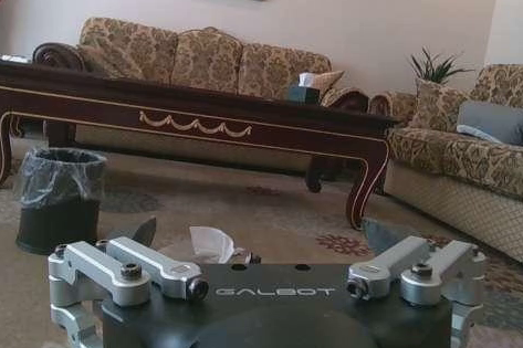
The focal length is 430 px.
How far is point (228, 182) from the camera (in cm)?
246.6
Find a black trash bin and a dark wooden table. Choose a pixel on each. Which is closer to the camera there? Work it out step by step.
Black trash bin: pixel (59, 199), depth: about 116.1 cm
Dark wooden table: pixel (168, 117), depth: about 174.3 cm
Depths: 116.1 < 174.3
Answer: black trash bin
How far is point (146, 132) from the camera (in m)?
1.732
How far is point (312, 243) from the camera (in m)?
1.606
